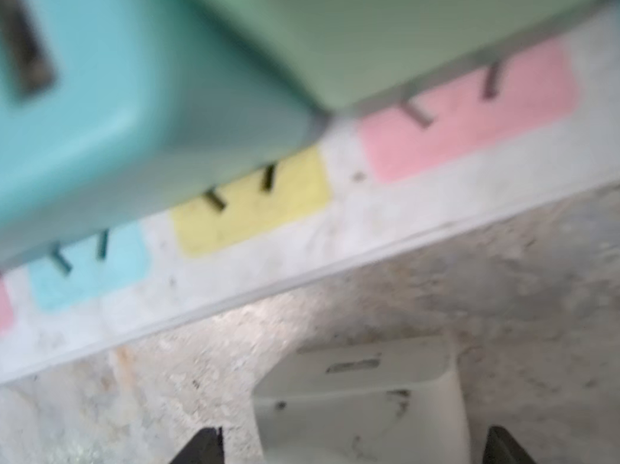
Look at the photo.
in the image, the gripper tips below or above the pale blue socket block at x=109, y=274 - Below
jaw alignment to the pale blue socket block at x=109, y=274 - Left 51 millimeters; up 40 millimeters
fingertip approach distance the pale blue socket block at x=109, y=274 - 8 millimeters
